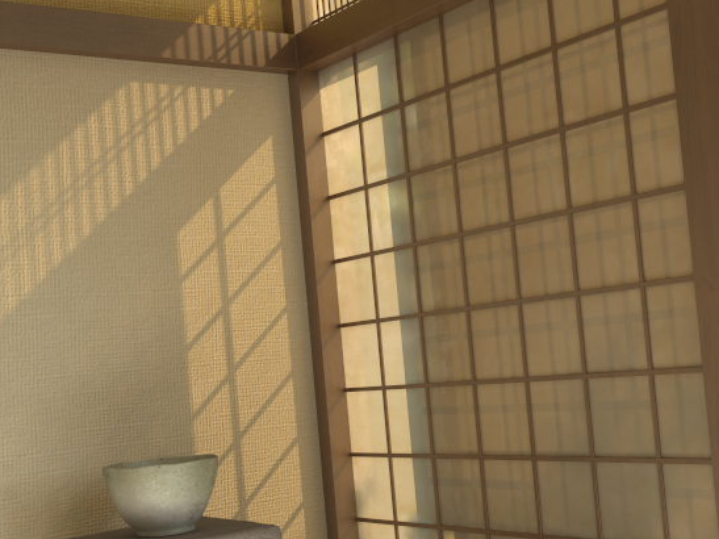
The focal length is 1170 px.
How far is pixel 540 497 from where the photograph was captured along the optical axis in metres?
3.64

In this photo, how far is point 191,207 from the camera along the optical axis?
4.30 metres

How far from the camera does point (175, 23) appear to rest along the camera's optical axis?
4.27 metres

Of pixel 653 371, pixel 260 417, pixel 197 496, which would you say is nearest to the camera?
pixel 653 371

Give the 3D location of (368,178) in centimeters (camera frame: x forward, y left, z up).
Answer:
(435, -3, 34)

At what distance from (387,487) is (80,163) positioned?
1601 millimetres

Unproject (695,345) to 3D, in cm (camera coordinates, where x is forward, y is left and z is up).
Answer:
(314, -92, -21)

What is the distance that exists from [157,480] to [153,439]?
2.04ft

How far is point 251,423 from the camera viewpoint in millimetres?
4338

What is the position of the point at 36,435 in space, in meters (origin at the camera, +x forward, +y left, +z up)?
(3.87, 1.07, -0.55)

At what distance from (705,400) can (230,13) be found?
2382mm

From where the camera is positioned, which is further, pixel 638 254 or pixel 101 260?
pixel 101 260

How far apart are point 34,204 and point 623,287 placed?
6.46ft

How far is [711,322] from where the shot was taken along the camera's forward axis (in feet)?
9.80

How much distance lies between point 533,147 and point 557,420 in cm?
85

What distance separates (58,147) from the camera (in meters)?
4.03

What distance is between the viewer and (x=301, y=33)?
4.53 metres

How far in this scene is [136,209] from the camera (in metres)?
4.17

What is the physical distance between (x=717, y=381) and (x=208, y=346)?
6.44 feet

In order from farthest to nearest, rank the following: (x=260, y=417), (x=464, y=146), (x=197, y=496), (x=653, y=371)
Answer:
(x=260, y=417)
(x=464, y=146)
(x=197, y=496)
(x=653, y=371)

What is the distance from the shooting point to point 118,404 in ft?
13.3

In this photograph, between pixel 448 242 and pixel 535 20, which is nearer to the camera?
pixel 535 20

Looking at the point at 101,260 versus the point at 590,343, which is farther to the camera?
the point at 101,260
